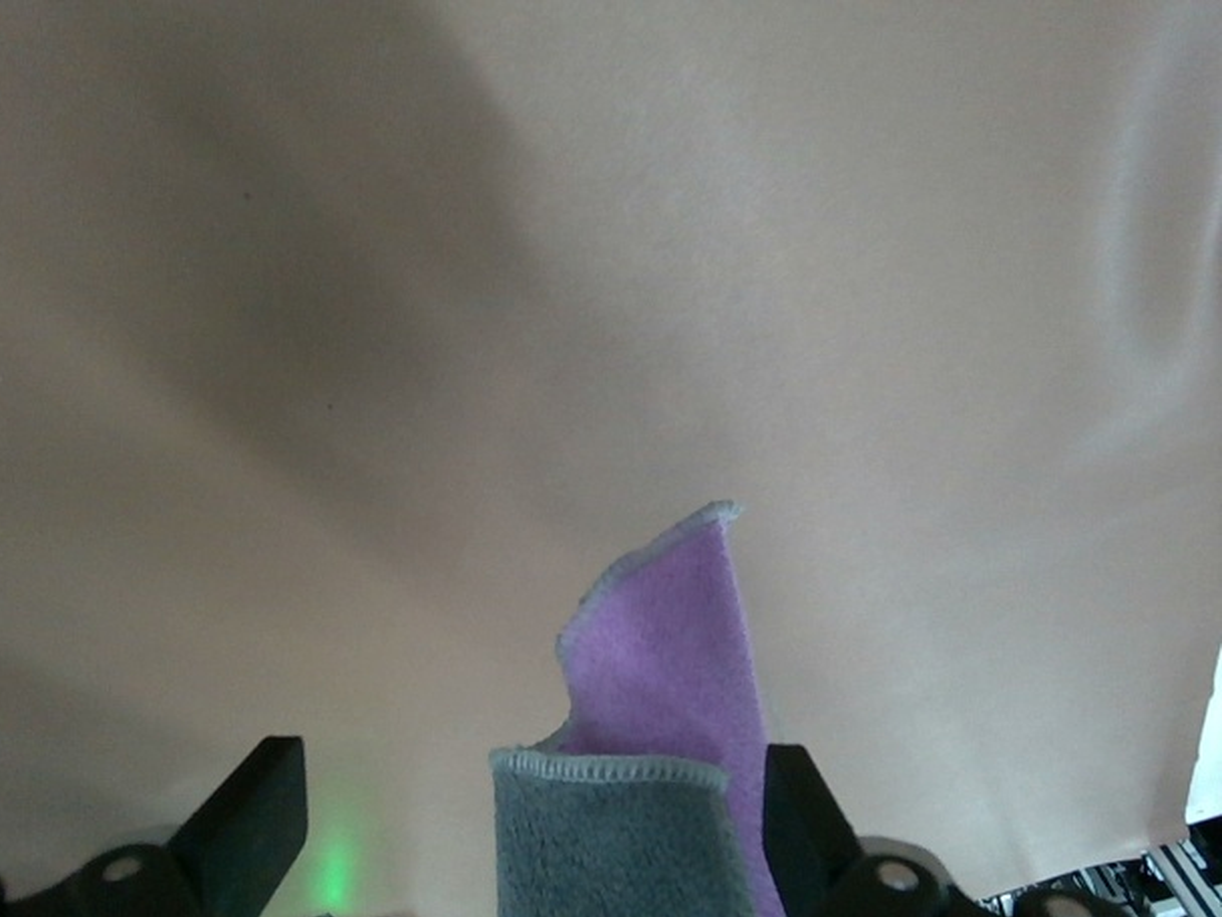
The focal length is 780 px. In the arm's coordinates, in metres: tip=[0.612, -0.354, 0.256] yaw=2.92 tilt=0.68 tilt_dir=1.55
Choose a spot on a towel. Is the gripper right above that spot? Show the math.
Towel: at (630, 825)
Going straight down, the gripper lands at: (467, 247)
Gap right in the picture ≈ 0.019 m
Gap up in the picture ≈ -0.016 m
Picture right, in the arm's axes = (cos(yaw), sin(yaw)) = (cos(2.92), sin(2.92)) = (-0.976, 0.220)
Picture up, in the arm's axes = (-sin(yaw), cos(yaw)) = (-0.220, -0.976)
Move = gap right · picture right + gap up · picture up = 0.019 · (-0.976, 0.220) + (-0.016) · (-0.220, -0.976) = (-0.015, 0.020) m
Goal = tip + move = (0.612, -0.354) + (-0.015, 0.020) = (0.597, -0.334) m
Distance to move = √((-0.015)² + 0.020²) = 0.025 m
Lined up (within 0.02 m)? 0.025 ≥ 0.02, so no
